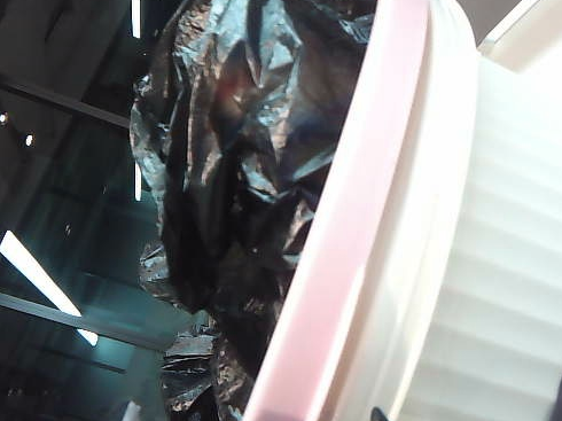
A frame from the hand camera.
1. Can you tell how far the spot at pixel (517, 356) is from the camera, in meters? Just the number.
0.133
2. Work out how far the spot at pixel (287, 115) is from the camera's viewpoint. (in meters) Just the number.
0.133
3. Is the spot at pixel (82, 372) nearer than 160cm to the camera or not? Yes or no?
No.
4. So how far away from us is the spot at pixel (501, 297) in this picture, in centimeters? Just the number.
13.1
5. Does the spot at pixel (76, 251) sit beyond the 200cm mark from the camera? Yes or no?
Yes.
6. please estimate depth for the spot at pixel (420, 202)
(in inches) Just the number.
4.7
